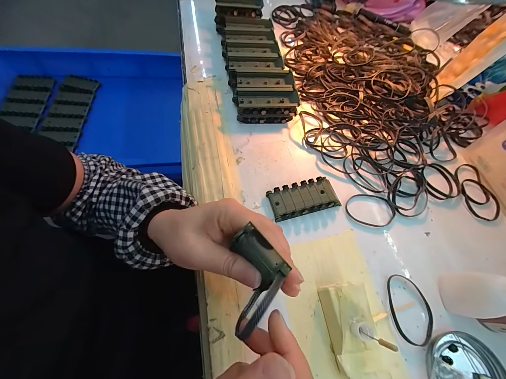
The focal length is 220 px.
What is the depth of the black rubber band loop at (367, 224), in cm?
29.7
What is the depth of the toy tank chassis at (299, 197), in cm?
29.0
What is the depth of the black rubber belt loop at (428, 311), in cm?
24.3
